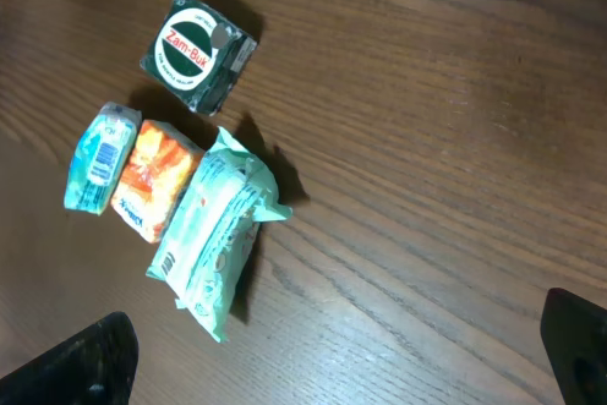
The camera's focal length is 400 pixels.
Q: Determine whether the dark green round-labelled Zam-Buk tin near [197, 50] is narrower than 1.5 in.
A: no
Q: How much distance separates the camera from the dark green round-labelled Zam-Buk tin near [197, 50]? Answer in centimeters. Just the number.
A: 26.8
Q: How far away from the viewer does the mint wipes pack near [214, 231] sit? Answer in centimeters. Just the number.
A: 24.7
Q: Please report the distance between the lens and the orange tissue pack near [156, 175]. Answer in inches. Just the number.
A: 10.7
